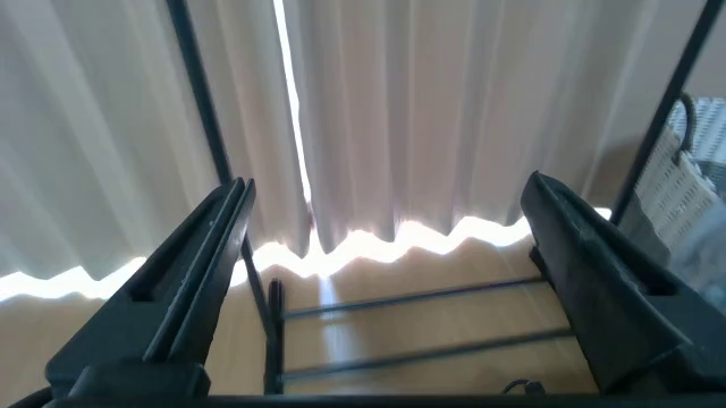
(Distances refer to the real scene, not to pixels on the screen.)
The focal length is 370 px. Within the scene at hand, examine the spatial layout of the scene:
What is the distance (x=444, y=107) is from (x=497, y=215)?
39.7 centimetres

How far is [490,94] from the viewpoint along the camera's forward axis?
846 millimetres

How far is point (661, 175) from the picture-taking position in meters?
0.623

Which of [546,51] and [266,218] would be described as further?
[266,218]

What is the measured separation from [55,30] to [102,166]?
0.977 ft

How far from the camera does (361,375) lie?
0.784 meters

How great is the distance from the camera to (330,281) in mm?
986

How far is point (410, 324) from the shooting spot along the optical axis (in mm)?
872

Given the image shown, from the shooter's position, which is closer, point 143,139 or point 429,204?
point 143,139

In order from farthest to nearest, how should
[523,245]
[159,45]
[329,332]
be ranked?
[523,245] > [329,332] > [159,45]

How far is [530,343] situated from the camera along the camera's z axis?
0.813 metres

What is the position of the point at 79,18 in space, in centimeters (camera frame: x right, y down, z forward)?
(-50.2, -32.8, 66.0)

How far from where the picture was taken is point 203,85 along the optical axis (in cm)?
45.3

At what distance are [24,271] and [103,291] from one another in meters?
0.229

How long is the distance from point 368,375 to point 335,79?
0.634 m

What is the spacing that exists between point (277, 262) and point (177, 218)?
28.7cm

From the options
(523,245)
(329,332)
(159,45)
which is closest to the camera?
(159,45)

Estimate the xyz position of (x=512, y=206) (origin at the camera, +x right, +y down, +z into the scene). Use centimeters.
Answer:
(43.1, 1.7, 103.5)

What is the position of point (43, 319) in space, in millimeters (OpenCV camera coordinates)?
(-827, 313, 956)

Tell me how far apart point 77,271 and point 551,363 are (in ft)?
4.081

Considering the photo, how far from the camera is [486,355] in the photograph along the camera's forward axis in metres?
0.800

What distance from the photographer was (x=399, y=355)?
2.666ft
